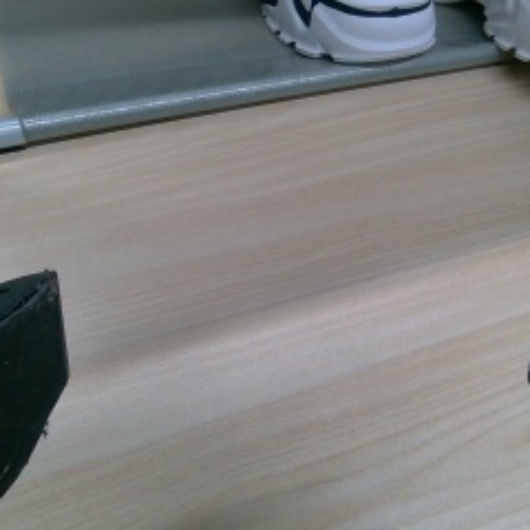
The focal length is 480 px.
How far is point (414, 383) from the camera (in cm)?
16.4
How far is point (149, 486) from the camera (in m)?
0.137
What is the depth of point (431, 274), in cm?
18.9
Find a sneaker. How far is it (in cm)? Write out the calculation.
Location: (345, 29)
Edge pixels: (274, 32), (433, 32)
Size in the image = 433 - 274 = 159 px
Physical size: about 8.1 cm
Distance from the camera = focal length * physical size / size in the image = 480 * 8.1 / 159 = 24.5 cm
